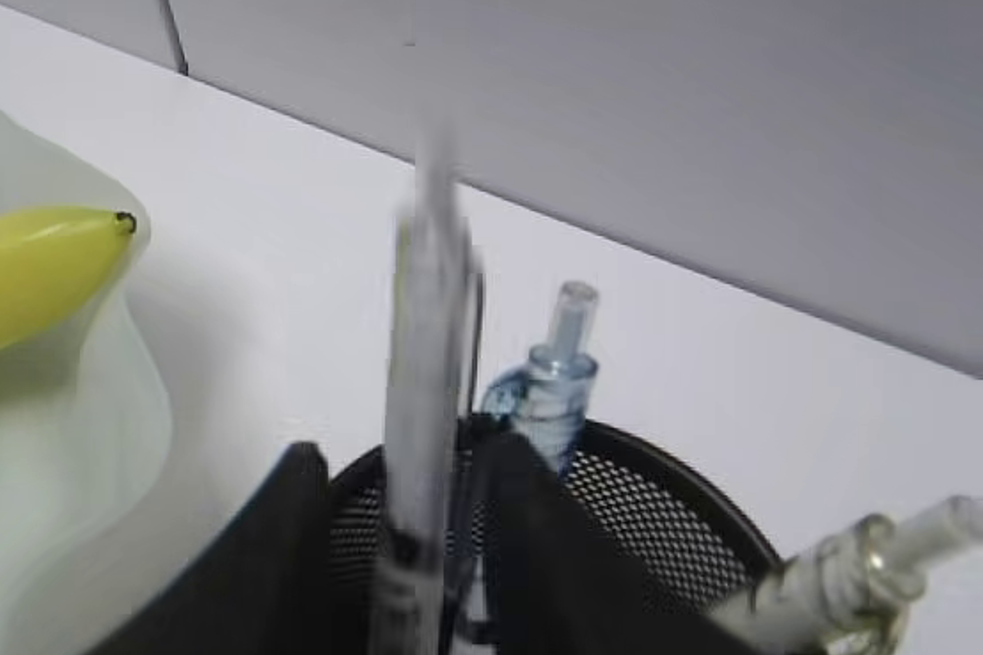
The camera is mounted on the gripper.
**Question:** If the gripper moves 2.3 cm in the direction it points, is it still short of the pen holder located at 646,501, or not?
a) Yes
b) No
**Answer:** b

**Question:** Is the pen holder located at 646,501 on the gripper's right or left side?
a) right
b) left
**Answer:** a

